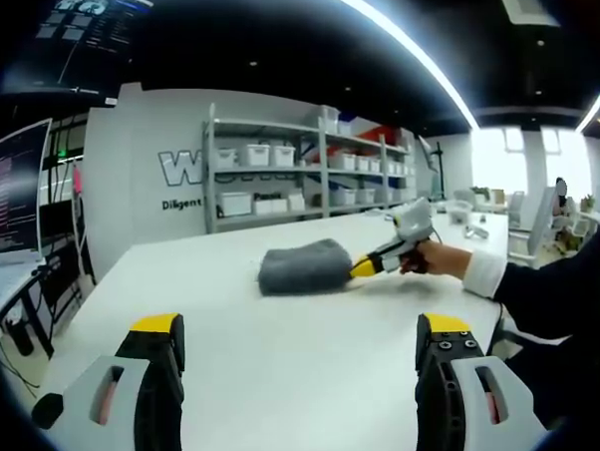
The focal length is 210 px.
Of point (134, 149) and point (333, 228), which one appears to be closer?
point (333, 228)

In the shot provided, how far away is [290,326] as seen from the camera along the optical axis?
0.290 m

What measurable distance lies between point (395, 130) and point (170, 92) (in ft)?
15.972

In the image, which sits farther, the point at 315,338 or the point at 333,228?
the point at 333,228

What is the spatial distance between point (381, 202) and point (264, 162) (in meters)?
2.463

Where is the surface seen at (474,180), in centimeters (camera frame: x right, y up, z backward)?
(467.8, 119.0, -409.9)

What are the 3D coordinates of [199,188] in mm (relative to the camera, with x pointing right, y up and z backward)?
(-1308, 487, -2516)

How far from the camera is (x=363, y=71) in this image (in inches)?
95.85

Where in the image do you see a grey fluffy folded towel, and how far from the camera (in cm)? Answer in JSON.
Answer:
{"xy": [303, 267], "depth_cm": 40.9}

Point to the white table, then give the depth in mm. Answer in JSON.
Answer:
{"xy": [273, 374], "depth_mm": 193}

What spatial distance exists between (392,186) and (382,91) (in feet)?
7.196

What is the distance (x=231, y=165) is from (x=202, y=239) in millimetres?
1557

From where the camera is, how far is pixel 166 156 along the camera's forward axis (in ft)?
7.255

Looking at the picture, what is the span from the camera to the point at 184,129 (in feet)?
7.539

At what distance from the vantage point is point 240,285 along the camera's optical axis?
44.0 cm

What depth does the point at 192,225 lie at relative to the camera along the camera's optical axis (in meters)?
2.511

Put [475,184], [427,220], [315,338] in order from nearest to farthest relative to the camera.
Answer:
[315,338] < [427,220] < [475,184]

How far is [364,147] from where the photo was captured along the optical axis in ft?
12.100

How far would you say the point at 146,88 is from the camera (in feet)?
6.021
